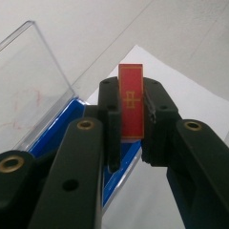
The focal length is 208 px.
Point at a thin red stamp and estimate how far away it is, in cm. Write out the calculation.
Position in the image: (131, 101)
Opposite edges: (130, 64), (133, 140)
Size in pixels = √((133 - 130)² + (140 - 64)²) = 76 px
Actual size ≈ 3.9 cm
Distance = focal length × actual size / size in pixels = 208 × 3.9 / 76 = 10.7 cm
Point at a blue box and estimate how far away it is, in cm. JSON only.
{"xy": [58, 126], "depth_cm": 19.6}
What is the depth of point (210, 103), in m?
0.24
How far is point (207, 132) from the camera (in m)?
0.08
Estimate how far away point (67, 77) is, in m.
0.23
